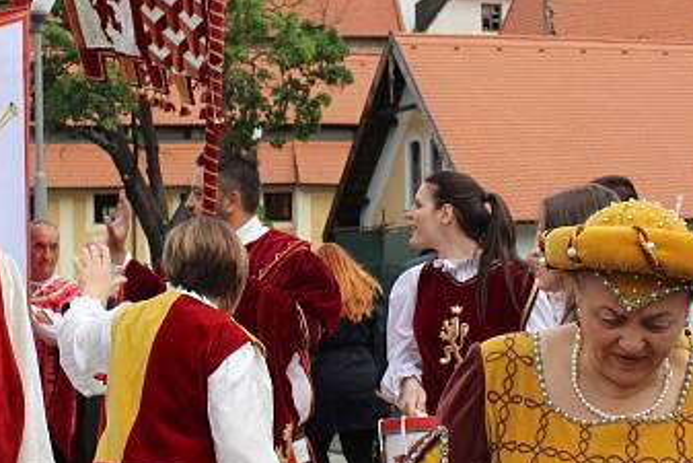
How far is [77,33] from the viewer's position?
23.4 ft

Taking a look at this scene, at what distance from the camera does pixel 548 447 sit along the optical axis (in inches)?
130

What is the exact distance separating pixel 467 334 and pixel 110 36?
6.10ft

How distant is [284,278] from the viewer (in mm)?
6683

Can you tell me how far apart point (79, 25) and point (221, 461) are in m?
2.81

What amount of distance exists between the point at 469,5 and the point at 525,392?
6181cm

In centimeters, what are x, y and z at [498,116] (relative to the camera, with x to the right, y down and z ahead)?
(262, -199, 3077)

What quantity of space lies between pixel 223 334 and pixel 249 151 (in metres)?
32.4

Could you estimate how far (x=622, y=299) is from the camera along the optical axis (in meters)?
3.25

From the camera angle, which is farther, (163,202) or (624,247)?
(163,202)

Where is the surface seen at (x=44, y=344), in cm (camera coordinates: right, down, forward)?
(-141, 53, 813)

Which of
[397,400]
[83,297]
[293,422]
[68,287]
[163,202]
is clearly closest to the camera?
[83,297]

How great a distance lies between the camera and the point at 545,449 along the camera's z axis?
3297 millimetres

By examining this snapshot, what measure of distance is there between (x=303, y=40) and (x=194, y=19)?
28.4 m

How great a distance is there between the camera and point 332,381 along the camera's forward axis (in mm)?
12241

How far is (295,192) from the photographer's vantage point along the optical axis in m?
51.6

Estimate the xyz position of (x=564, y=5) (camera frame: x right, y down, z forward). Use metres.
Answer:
(5.90, -6.15, 48.44)

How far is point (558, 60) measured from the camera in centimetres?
3269

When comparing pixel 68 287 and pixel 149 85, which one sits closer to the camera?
pixel 149 85

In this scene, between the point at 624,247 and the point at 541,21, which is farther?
the point at 541,21

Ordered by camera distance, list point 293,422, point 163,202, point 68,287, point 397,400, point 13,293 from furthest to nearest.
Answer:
point 163,202
point 68,287
point 397,400
point 293,422
point 13,293

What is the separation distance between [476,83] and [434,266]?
2422 centimetres

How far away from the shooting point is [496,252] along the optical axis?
23.2 feet
